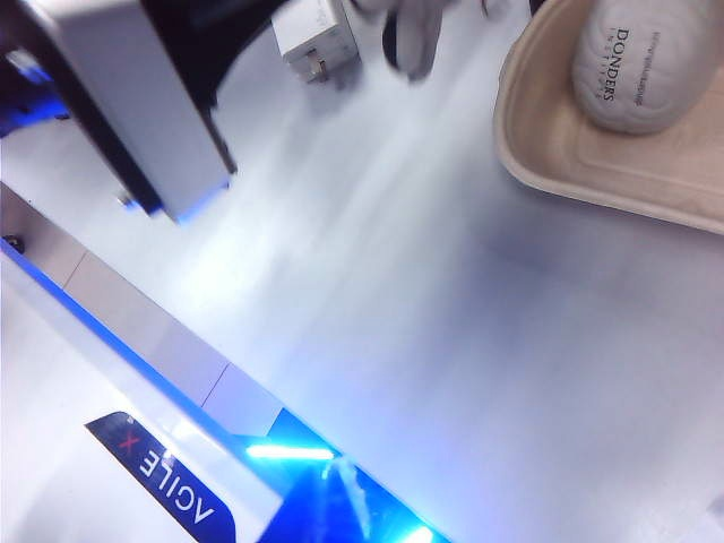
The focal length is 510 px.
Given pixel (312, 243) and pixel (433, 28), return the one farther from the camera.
Pixel (312, 243).
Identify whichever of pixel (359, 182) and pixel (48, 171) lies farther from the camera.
Pixel (48, 171).
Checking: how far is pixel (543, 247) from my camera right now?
10.8 inches.
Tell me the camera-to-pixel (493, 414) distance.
10.4 inches.
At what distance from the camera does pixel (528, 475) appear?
9.9 inches.
